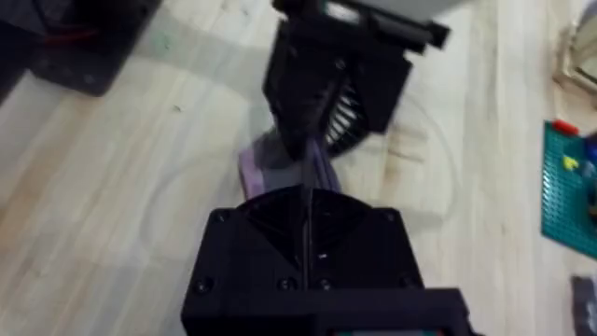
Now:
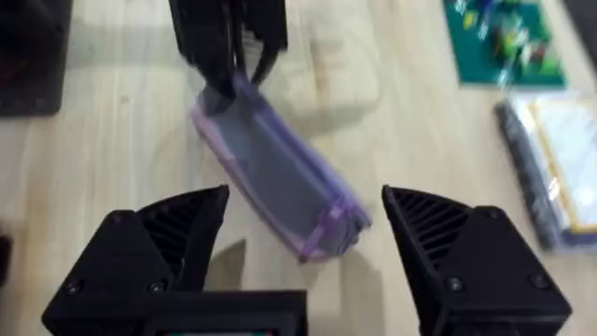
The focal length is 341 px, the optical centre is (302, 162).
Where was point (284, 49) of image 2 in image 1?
[380, 133]
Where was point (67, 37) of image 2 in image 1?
[147, 23]
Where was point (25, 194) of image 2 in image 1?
[23, 172]
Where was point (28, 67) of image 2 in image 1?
[94, 39]
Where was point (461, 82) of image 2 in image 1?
[542, 231]
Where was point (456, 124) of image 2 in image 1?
[526, 278]
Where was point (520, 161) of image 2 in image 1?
out of view
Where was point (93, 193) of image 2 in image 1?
[96, 201]
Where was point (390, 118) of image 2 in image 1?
[454, 241]
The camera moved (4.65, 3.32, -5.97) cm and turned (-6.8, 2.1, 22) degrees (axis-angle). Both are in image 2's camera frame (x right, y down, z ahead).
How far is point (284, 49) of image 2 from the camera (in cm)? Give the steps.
Match in image 1: (380, 133)
Lens distortion: small
Corrected for the turn = (380, 133) rotated by (6.8, -2.1, -22) degrees = (344, 68)
Parallax in x = 344 - 284 = 60 px
Pixels from centre = 344 - 302 = 42 px
Depth = (focal length * move right - pixels from centre * move ahead) / parallax = (341 * 4.65 - 42 * (-5.97)) / 60 = (1585.65 - (-250.74)) / 60 = 1836.39 / 60 = 30.6 cm
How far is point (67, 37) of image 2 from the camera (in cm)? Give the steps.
Match in image 1: (147, 23)
Lens distortion: small
Corrected for the turn = (147, 23) rotated by (6.8, -2.1, -22) degrees = (72, 48)
Parallax in y = 48 - 37 = 11 px
Pixels from centre = 48 - 162 = -114 px
Depth = (focal length * move down - pixels from centre * move ahead) / parallax = (341 * 3.32 - (-114) * (-5.97)) / 11 = (1132.12 - 680.58) / 11 = 451.54 / 11 = 41.0 cm
